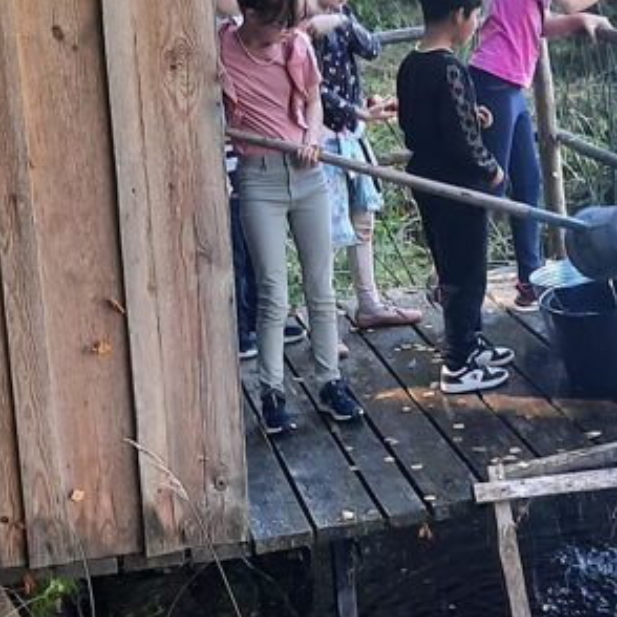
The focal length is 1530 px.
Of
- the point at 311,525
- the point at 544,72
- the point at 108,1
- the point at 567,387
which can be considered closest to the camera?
the point at 108,1

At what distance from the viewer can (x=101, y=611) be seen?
6107 mm

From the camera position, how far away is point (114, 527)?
4.58 m

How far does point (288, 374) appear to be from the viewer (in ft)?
20.8

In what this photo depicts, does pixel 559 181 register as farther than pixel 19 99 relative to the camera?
Yes

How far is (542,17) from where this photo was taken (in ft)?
20.2

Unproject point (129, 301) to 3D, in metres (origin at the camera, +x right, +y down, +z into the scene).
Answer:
(-0.51, -0.02, 4.41)

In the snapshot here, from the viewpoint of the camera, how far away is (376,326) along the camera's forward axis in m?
6.84

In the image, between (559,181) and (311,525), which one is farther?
(559,181)

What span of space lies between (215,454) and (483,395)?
5.41 ft

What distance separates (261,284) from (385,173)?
59 cm

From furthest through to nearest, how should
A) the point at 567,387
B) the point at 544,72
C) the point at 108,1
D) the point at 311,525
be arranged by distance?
the point at 544,72
the point at 567,387
the point at 311,525
the point at 108,1

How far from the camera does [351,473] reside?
5337 mm

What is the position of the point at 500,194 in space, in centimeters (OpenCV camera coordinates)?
(82, -49, 653)

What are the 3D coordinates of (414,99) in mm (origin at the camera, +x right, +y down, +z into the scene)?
(392, -769, 5652)

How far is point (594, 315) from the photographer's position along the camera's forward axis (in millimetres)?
5656

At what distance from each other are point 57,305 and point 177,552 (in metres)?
0.85

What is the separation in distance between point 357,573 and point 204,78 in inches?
116

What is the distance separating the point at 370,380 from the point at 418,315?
770mm

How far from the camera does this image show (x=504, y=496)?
4901mm

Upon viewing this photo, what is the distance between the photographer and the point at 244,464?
4.63 metres

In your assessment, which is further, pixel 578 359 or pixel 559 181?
pixel 559 181

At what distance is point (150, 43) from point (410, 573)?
3.09 meters
